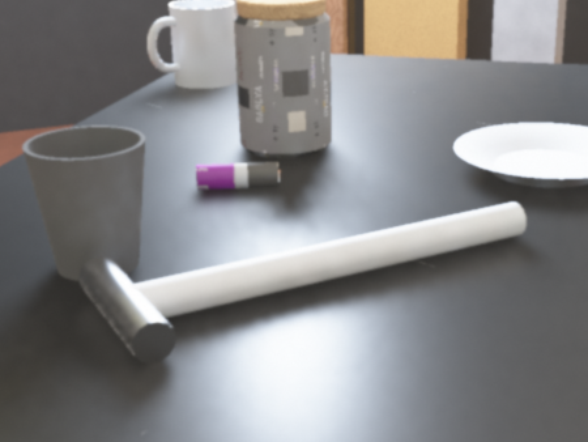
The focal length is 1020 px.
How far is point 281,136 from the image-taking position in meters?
0.951

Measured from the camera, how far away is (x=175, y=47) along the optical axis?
48.46 inches

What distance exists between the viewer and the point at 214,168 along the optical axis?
877 millimetres

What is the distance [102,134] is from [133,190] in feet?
0.211

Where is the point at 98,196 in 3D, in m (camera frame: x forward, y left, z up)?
(0.683, 0.128, 0.016)

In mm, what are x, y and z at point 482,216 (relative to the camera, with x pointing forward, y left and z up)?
(740, -137, 3)

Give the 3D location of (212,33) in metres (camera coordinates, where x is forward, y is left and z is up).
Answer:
(1.210, 0.095, 0.218)

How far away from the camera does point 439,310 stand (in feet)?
2.135

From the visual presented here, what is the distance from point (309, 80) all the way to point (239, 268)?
322mm

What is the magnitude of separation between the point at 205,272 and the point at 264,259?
41 mm

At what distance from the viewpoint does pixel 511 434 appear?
0.514 m

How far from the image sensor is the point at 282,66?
927 millimetres

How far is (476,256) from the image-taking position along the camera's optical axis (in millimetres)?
731

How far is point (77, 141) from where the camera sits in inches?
29.17

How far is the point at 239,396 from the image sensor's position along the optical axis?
0.559m
